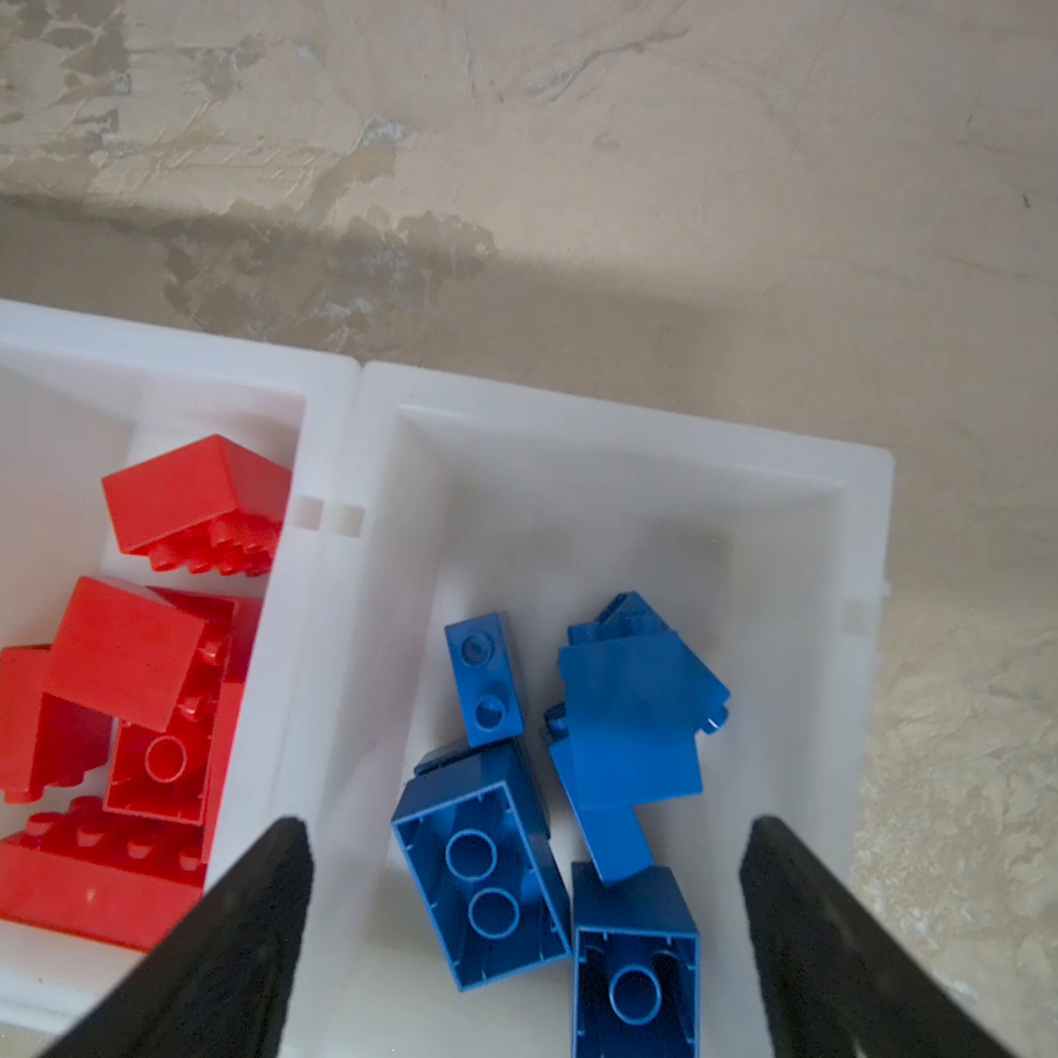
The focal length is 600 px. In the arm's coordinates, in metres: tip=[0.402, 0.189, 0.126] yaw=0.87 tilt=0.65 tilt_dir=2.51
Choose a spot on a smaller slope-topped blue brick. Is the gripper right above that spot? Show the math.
Smaller slope-topped blue brick: at (480, 648)
Going straight down, the gripper lands at: (546, 755)
Error right in the image ≈ -0.017 m
Error up in the image ≈ 0.031 m
Image right, in the arm's axes = (cos(yaw), sin(yaw)) = (cos(0.87), sin(0.87)) = (0.645, 0.764)
Image up, in the arm's axes = (-sin(yaw), cos(yaw)) = (-0.764, 0.645)
Move = error right · image right + error up · image up = -0.017 · (0.645, 0.764) + 0.031 · (-0.764, 0.645) = (-0.035, 0.007) m
Goal = tip + move = (0.402, 0.189) + (-0.035, 0.007) = (0.367, 0.196) m
Length of the move = √((-0.035)² + 0.007²) = 0.036 m
Lined up (within 0.02 m)? 0.036 ≥ 0.02, so no
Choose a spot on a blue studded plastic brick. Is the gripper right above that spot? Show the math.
Blue studded plastic brick: at (634, 927)
Going straight down, the gripper lands at: (546, 755)
Error right in the image ≈ 0.023 m
Error up in the image ≈ -0.034 m
Image right, in the arm's axes = (cos(yaw), sin(yaw)) = (cos(0.87), sin(0.87)) = (0.645, 0.764)
Image up, in the arm's axes = (-sin(yaw), cos(yaw)) = (-0.764, 0.645)
Move = error right · image right + error up · image up = 0.023 · (0.645, 0.764) + (-0.034) · (-0.764, 0.645) = (0.041, -0.004) m
Goal = tip + move = (0.402, 0.189) + (0.041, -0.004) = (0.443, 0.185) m
Length of the move = √(0.041² + (-0.004)²) = 0.041 m
Lined up (within 0.02 m)? 0.041 ≥ 0.02, so no
